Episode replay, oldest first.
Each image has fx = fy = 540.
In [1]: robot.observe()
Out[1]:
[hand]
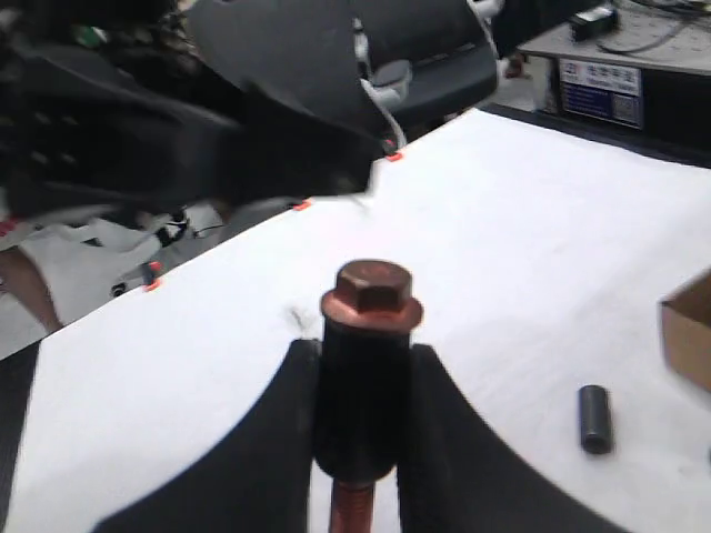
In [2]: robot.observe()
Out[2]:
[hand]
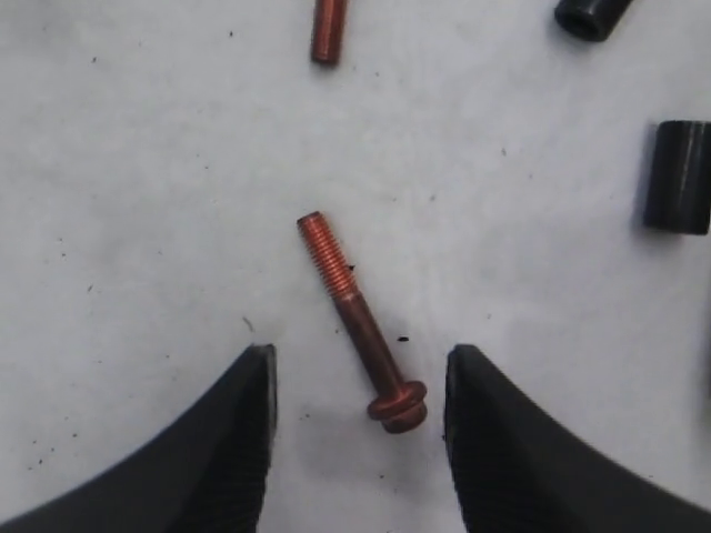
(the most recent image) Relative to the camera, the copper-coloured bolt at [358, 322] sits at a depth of 17 cm.
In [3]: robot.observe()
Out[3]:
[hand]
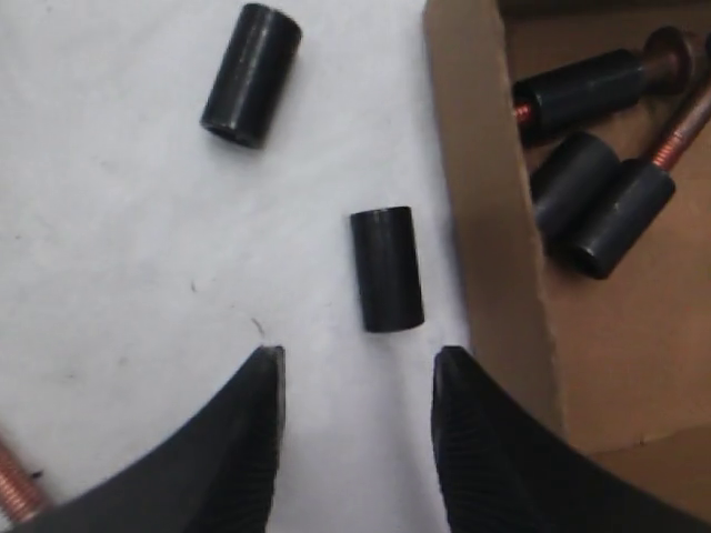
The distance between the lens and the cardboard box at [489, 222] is 14 cm.
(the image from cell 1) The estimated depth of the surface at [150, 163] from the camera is 15 cm.
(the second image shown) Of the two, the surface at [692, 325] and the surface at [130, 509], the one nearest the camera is the surface at [130, 509].
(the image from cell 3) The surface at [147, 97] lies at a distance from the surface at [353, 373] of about 10 cm.
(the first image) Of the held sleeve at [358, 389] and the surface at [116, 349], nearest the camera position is the held sleeve at [358, 389].
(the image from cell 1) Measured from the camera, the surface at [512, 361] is 37 cm away.
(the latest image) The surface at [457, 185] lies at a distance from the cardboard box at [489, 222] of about 2 cm.
